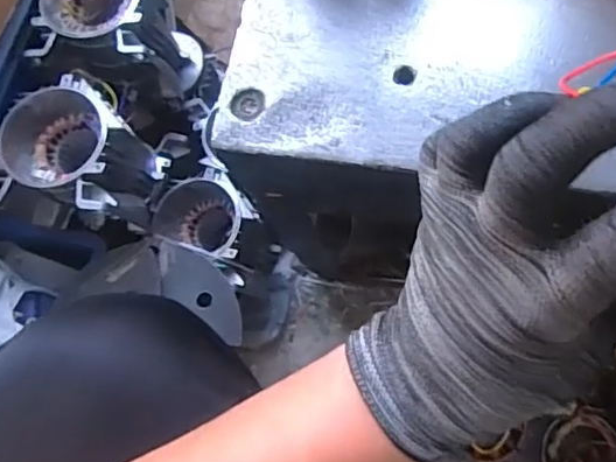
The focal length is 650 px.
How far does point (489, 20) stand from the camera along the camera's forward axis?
0.410 metres

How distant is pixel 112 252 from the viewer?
0.722 meters

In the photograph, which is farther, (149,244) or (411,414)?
(149,244)

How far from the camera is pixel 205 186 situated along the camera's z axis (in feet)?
2.627

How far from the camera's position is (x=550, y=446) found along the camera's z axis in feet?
2.353

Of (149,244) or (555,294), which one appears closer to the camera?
(555,294)

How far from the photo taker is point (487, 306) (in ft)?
0.795

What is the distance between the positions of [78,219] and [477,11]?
0.517m

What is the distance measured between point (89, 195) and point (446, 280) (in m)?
0.454

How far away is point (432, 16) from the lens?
41.8cm

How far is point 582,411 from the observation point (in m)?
0.705

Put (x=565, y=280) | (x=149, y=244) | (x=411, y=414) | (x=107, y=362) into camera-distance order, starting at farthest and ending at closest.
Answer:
(x=149, y=244), (x=107, y=362), (x=411, y=414), (x=565, y=280)

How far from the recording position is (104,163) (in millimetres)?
615

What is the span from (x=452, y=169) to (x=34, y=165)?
20.75 inches

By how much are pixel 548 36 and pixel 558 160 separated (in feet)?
0.757

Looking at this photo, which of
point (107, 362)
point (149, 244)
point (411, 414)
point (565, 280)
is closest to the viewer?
point (565, 280)

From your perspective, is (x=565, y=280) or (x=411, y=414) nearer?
(x=565, y=280)

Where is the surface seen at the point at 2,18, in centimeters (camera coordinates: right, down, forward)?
(-28.3, -20.4, 64.7)

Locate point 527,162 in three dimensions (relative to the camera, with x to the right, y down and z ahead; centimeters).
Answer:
(7.4, -2.3, 20.9)

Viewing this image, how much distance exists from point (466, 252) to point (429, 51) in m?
0.207

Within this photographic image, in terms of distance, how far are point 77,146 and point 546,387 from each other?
565 millimetres

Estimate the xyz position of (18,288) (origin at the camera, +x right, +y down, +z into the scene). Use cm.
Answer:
(-29.1, 5.3, 74.7)

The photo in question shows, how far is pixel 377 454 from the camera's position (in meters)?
0.289
